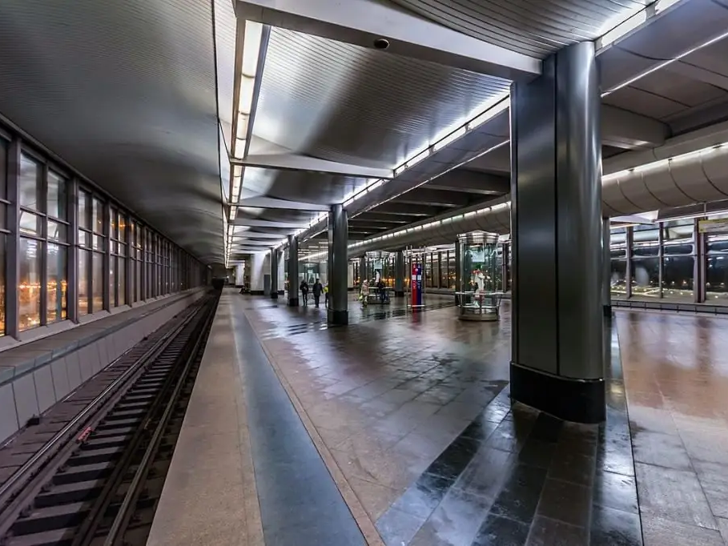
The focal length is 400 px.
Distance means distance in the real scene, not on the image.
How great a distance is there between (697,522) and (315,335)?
9284 mm

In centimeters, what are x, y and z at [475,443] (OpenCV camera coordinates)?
(104, 159, 364)

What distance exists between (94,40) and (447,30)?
10.8 feet

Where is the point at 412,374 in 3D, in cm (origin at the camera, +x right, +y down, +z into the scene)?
(79, 163, 633)

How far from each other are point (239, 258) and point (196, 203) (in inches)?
1912

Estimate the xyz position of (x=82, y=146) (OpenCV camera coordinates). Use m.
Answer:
(-4.87, -2.20, 7.06)

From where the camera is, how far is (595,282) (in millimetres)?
4155

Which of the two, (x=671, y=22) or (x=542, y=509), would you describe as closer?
(x=542, y=509)

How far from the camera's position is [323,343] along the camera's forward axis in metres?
9.59

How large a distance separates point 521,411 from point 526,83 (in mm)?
3919

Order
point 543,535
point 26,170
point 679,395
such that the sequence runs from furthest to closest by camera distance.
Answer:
1. point 26,170
2. point 679,395
3. point 543,535

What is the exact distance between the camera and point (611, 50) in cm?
395

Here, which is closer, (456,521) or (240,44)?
(456,521)

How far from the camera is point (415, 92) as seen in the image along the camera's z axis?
5.68 m

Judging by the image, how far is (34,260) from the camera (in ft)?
24.8

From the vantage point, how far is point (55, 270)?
28.3 feet

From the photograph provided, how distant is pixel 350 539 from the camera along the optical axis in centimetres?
233

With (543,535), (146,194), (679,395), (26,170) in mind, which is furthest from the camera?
(146,194)

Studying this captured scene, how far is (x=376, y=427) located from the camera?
13.5 ft

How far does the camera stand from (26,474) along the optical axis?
3.84 m

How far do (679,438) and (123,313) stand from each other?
13.7m

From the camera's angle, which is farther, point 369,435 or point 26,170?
point 26,170

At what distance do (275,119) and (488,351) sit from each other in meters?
6.18
